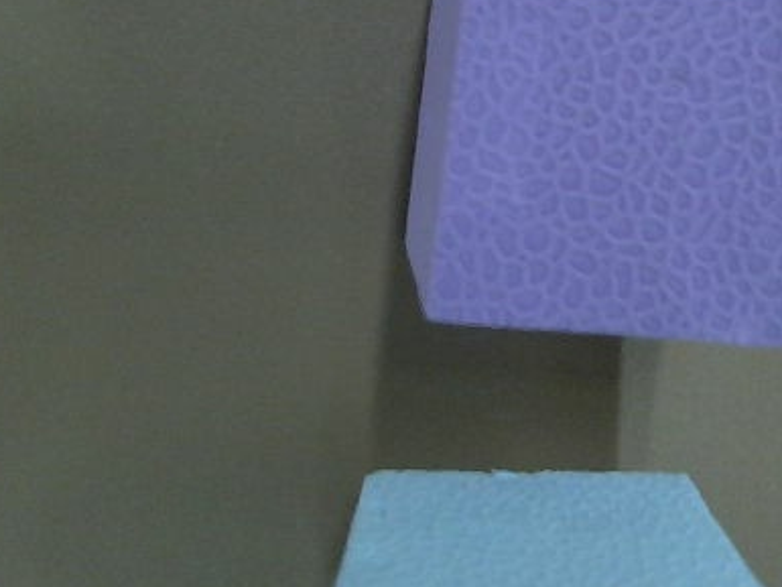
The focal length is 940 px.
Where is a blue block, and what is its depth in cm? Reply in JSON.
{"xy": [551, 565], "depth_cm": 13.0}
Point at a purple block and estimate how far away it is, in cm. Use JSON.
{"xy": [642, 131], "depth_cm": 13.9}
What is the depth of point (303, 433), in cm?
20.2
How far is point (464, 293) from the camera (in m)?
0.139
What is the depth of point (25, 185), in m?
0.188
